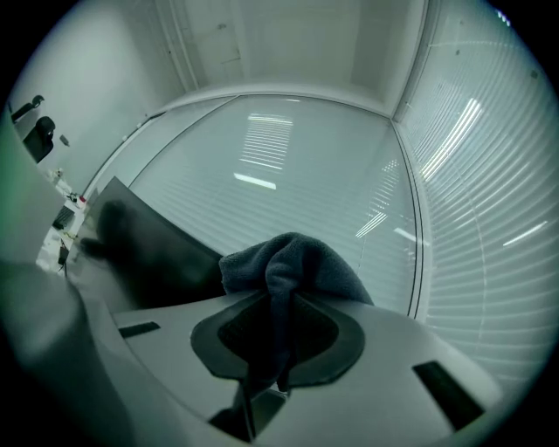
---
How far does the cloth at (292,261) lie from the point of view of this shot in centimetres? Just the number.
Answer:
9.3
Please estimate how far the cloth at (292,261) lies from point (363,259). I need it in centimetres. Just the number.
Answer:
28.0
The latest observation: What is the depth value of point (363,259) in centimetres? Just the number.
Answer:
28.5
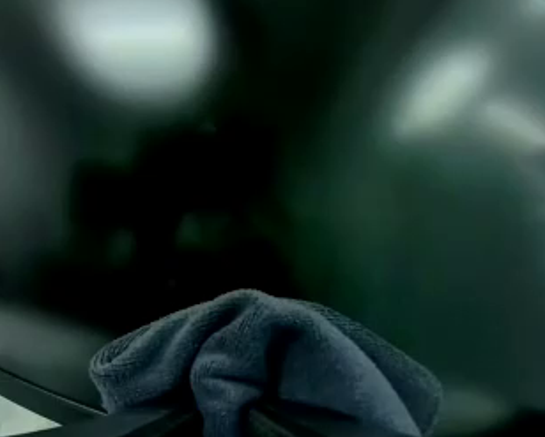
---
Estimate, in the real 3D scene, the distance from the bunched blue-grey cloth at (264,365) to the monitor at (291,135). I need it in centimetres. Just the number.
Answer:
9.1
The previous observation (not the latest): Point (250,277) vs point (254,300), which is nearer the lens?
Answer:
point (254,300)
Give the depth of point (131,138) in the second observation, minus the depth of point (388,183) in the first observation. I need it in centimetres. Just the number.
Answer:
-27.6
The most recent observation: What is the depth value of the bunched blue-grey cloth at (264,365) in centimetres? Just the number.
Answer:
8.7
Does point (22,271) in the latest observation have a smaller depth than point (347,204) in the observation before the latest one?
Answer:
yep
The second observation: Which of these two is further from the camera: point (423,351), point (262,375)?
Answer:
point (423,351)
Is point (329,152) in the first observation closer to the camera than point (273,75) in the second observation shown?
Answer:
nope
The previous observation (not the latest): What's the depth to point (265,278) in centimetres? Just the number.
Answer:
9.4
